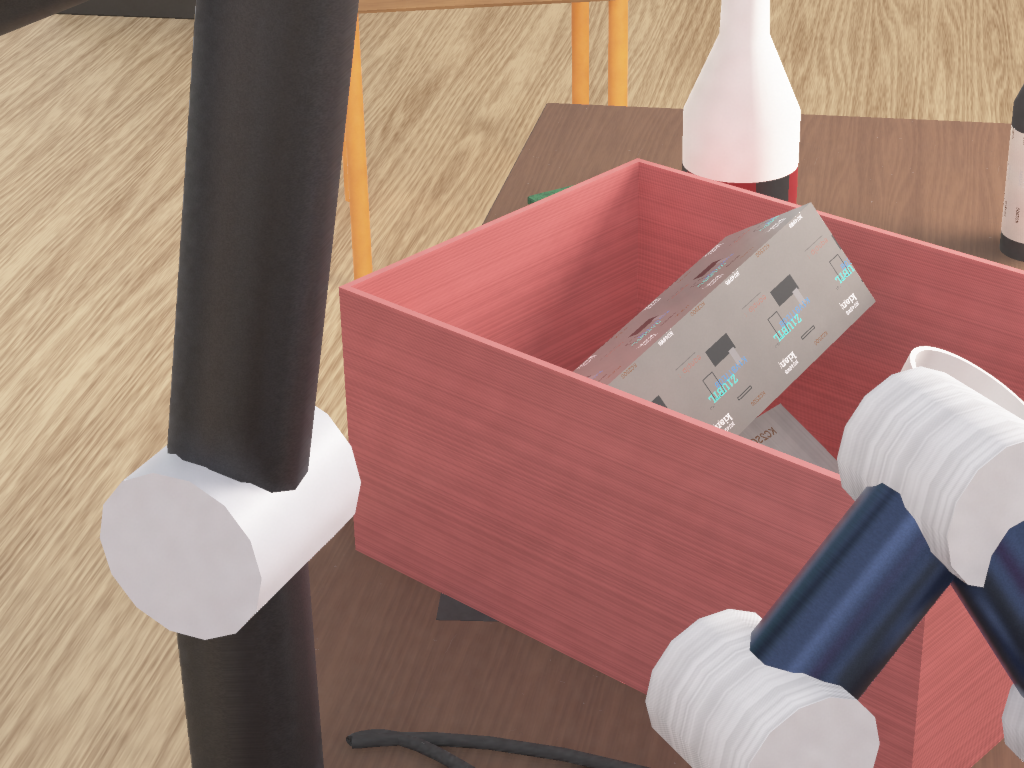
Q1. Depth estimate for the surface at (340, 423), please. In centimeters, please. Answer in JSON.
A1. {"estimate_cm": 262.9}

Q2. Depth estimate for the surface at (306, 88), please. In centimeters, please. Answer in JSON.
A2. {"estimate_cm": 71.6}

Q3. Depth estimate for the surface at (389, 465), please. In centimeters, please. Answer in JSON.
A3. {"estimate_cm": 113.7}

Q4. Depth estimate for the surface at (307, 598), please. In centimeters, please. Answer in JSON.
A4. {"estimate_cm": 85.6}

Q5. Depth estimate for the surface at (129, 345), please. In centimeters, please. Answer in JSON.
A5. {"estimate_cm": 285.0}

